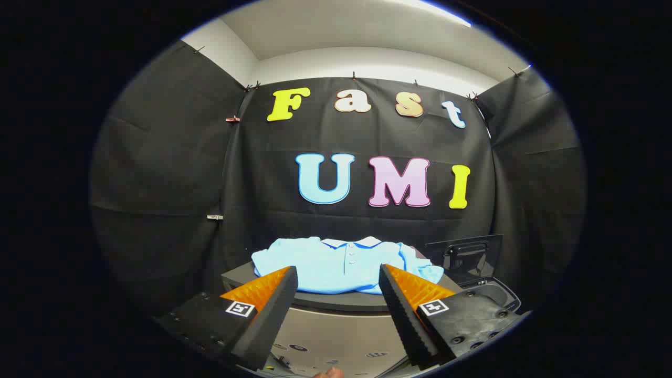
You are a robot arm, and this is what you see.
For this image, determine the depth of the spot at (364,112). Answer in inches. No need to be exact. 37 in
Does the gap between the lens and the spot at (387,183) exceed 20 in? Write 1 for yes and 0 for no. 1
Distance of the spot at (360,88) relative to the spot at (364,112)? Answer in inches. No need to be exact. 10 in
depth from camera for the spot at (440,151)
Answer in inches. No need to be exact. 35 in
